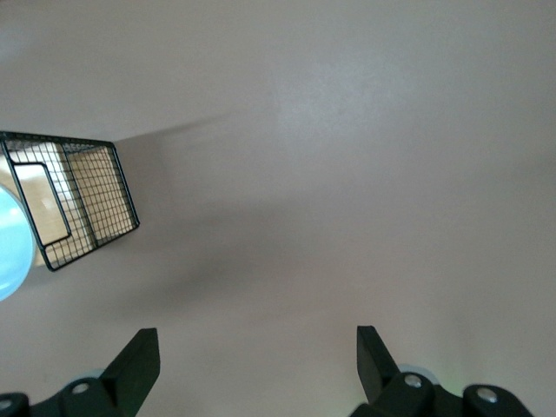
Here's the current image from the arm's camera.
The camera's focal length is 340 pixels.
- Please report the distance between the lens and the spot at pixel column 201, row 89.
- About 0.573 meters
- Please report the distance between the lens and the spot at pixel column 99, row 293.
- About 0.635 meters
- Please report the distance between the lens and the spot at pixel column 511, row 188.
- About 0.603 meters
- Please report the distance between the lens and the spot at pixel column 444, row 69.
- About 0.567 meters
- Please report the distance between the lens and the spot at pixel column 111, row 69.
- About 0.567 meters
- Please report the distance between the lens and the spot at pixel column 433, row 357.
- About 0.662 meters
- Depth estimate for the spot at pixel column 309, row 219, please.
- About 0.612 meters
- Distance of the spot at pixel column 201, row 89 relative to the spot at pixel column 444, row 69?
- About 0.414 meters
